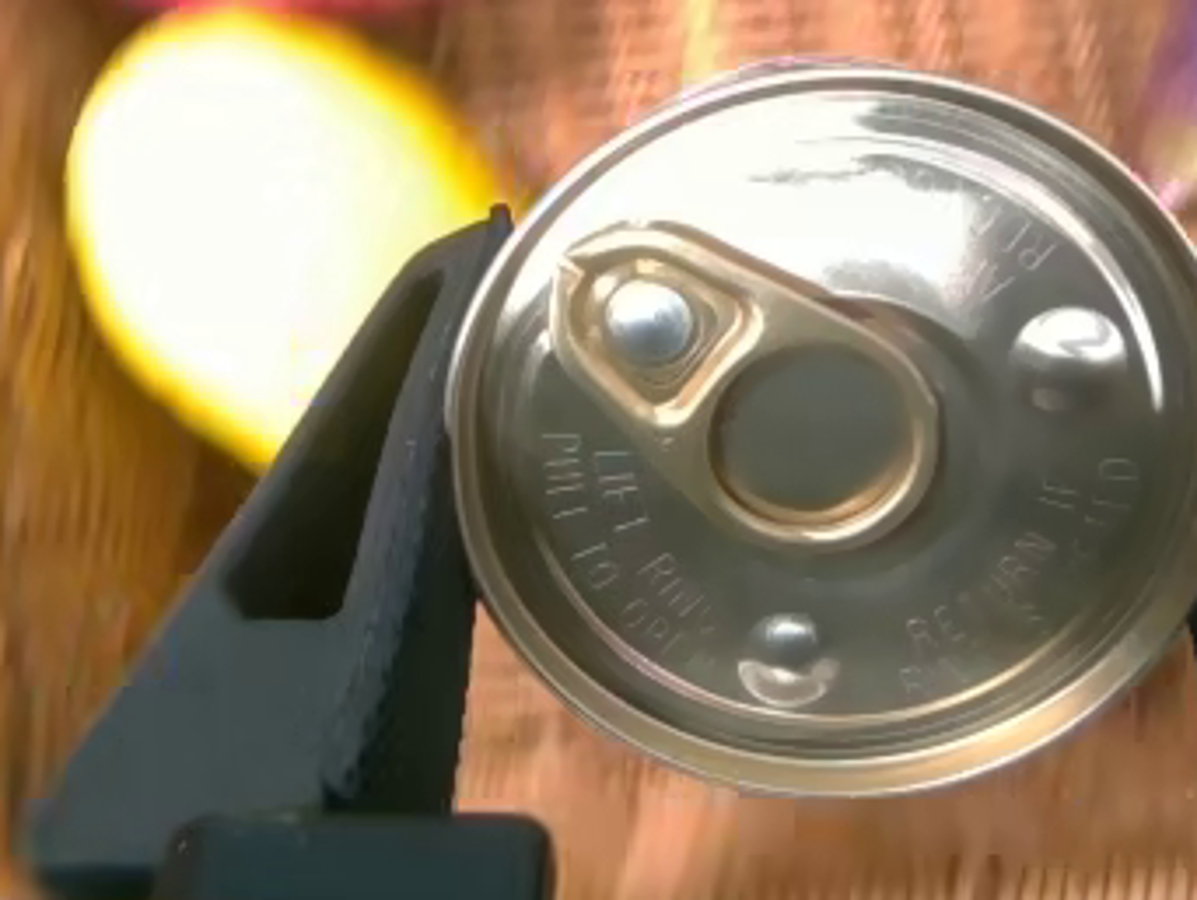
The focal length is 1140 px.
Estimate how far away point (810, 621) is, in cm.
9.9
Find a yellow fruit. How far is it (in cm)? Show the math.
Pixel: (274, 162)
Opposite edges: (113, 347), (373, 54)
Apparent span = √((373 - 113)² + (347 - 54)²) = 392 px
Physical span ≈ 5.8 cm
Distance = focal length × physical span / apparent span = 1140 × 5.8 / 392 = 16.9 cm
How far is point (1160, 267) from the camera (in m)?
0.096
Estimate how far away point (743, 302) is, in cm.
9.6
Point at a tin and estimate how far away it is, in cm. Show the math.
Pixel: (845, 411)
Opposite edges: (752, 791), (930, 77)
Apparent span = √((930 - 752)² + (791 - 77)²) = 736 px
Physical span ≈ 6.4 cm
Distance = focal length × physical span / apparent span = 1140 × 6.4 / 736 = 9.9 cm
